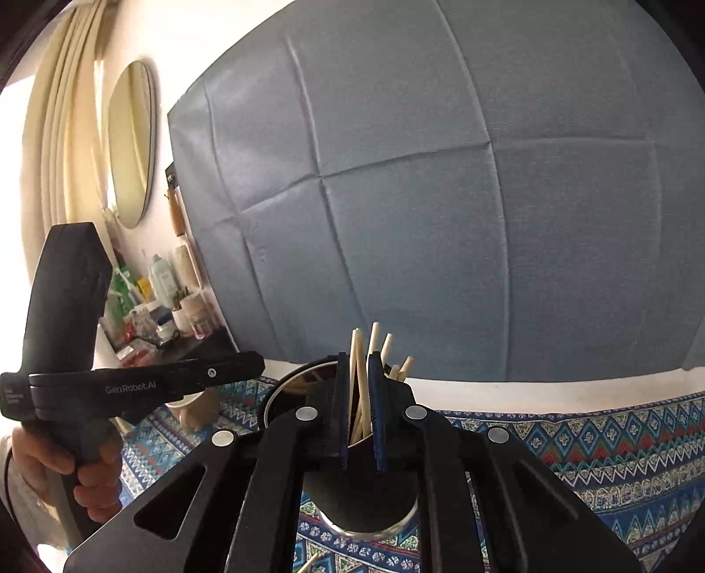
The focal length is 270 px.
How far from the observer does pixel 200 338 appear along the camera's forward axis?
567 millimetres

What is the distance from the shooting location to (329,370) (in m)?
0.22

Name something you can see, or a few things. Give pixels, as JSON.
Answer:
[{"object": "oval mirror", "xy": [131, 141]}]

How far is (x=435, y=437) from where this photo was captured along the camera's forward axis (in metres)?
0.06

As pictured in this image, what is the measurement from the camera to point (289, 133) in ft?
1.02

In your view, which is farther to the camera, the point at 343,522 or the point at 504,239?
the point at 504,239

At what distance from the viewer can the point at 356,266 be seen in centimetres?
34.8

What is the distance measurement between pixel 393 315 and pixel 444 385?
0.13 m

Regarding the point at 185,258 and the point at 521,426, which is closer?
the point at 521,426

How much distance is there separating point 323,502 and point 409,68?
41.4cm

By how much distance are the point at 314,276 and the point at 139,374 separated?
0.31m

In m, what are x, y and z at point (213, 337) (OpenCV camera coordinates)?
(-0.326, 0.103, 0.575)

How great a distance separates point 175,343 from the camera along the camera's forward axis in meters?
0.57

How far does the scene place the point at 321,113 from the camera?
0.917 ft

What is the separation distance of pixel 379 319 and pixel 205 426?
0.34m

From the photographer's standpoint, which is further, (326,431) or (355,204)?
(355,204)

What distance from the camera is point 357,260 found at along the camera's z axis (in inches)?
13.55

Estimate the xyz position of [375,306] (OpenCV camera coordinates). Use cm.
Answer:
(3.3, 1.7, 36.3)
